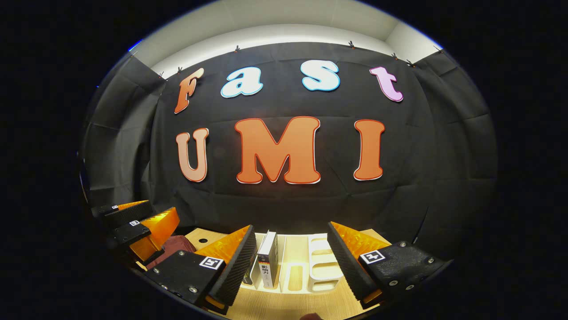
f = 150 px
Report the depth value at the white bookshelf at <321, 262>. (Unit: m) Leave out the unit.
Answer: 0.310
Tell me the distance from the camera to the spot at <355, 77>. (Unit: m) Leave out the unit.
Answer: 0.540
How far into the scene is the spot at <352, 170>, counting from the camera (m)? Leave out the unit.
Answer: 0.549
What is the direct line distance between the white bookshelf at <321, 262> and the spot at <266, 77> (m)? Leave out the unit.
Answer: 0.869
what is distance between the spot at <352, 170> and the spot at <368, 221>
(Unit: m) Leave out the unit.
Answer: 0.375
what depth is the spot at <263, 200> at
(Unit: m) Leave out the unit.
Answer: 0.618
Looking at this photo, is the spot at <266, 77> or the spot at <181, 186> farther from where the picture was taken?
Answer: spot at <181, 186>
